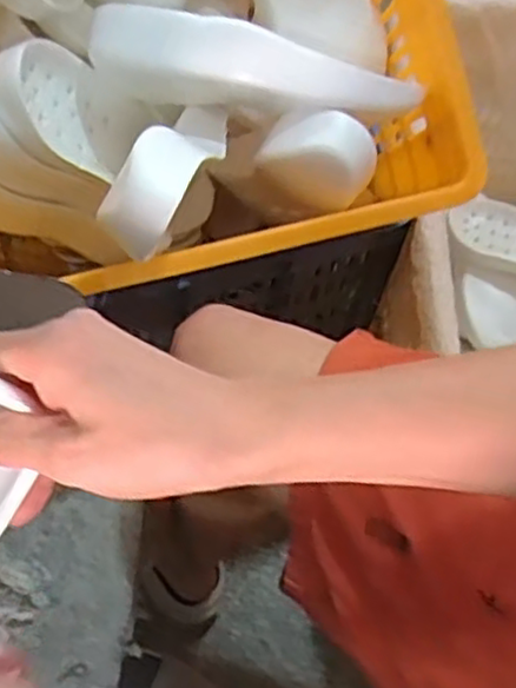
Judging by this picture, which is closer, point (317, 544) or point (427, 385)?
point (427, 385)

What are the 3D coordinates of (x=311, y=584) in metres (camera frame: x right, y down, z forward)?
(0.035, 0.159, 0.548)

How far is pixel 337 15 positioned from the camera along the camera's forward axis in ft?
2.303

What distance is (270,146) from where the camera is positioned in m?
0.652

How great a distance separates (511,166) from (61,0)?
2.914 ft

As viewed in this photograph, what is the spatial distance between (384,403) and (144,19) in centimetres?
42.2

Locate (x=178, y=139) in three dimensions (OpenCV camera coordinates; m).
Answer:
(-0.062, -0.160, 0.593)

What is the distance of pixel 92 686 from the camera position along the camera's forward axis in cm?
64.1

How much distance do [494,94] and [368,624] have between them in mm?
888

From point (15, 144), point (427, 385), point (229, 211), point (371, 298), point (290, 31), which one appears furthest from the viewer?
point (371, 298)

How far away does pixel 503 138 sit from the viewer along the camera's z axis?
124.5 centimetres

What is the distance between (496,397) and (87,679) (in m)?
0.454

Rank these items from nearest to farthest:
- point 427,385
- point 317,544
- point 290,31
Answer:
point 427,385
point 317,544
point 290,31

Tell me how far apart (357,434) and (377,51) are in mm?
516

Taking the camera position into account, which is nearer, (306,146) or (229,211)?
(306,146)

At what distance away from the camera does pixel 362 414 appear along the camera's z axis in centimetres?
32.7

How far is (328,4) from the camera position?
69.5 cm

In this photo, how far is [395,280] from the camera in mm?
921

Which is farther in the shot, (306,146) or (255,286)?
(255,286)

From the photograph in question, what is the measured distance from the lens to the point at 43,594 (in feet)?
2.168

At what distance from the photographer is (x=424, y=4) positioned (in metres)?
0.690

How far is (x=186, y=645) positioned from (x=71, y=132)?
26.39 inches

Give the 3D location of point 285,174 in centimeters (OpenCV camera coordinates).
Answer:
(2.3, -14.8, 66.6)
